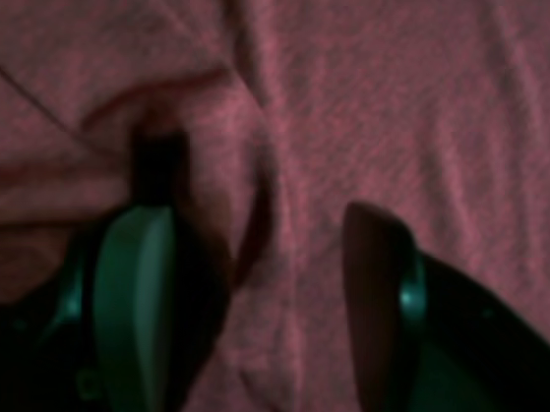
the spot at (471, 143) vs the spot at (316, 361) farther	The spot at (471, 143)
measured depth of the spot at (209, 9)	15.9 cm
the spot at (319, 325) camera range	15.0 cm
